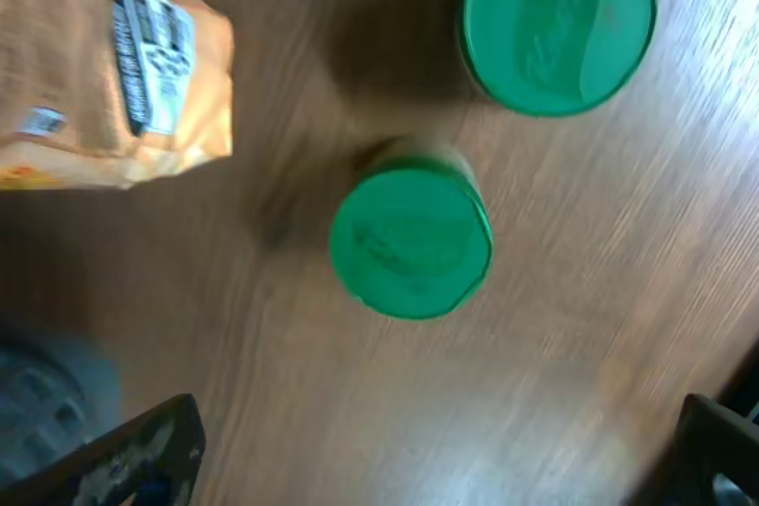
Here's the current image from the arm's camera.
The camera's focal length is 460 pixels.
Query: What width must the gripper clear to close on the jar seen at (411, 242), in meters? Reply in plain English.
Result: To grasp the jar seen at (411, 242), the gripper must open about 0.066 m.
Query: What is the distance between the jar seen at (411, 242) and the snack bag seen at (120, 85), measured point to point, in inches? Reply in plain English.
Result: The segment joining the jar seen at (411, 242) and the snack bag seen at (120, 85) has a length of 4.8 in.
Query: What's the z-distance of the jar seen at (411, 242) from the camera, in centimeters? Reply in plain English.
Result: The camera sees the jar seen at (411, 242) at a depth of 18.3 cm.
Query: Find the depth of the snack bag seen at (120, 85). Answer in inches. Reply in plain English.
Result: In this image, the depth of the snack bag seen at (120, 85) is roughly 6.5 in.
